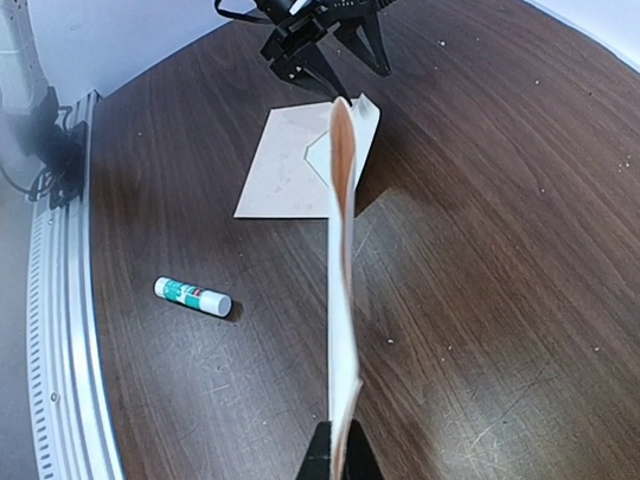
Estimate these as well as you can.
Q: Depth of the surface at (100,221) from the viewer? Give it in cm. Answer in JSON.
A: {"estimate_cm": 48.0}
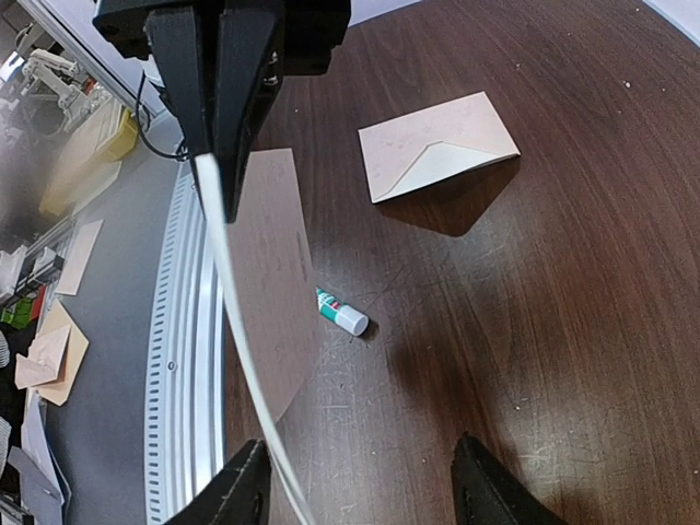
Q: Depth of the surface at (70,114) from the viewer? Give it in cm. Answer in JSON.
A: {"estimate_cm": 102.8}
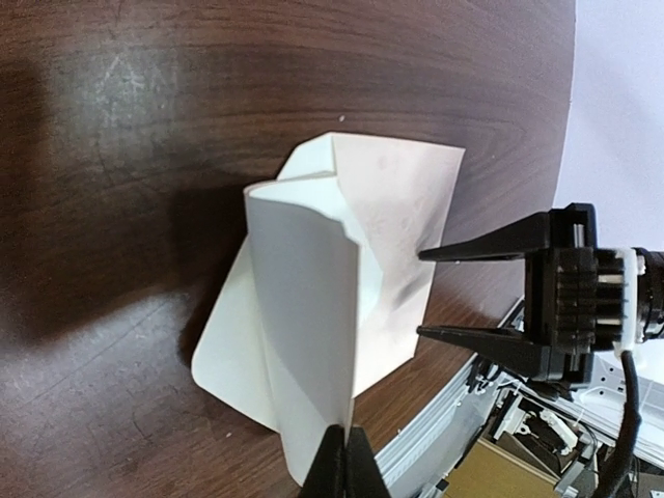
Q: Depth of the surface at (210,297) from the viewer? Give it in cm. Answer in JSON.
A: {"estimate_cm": 11.8}
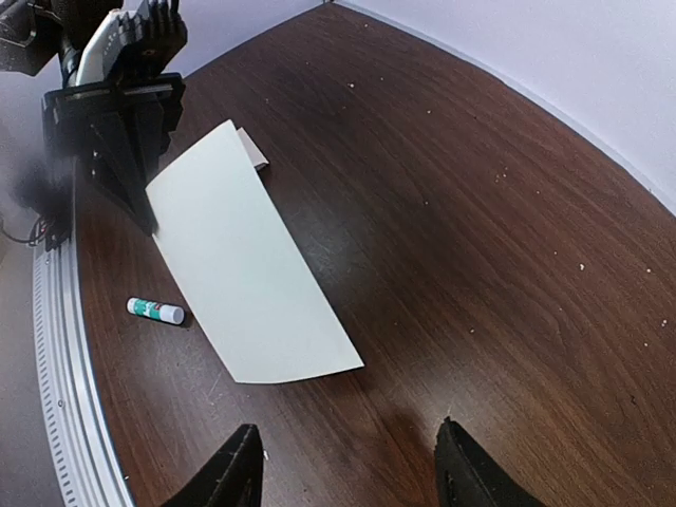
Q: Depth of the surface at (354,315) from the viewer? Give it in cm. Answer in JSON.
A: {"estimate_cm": 34.1}
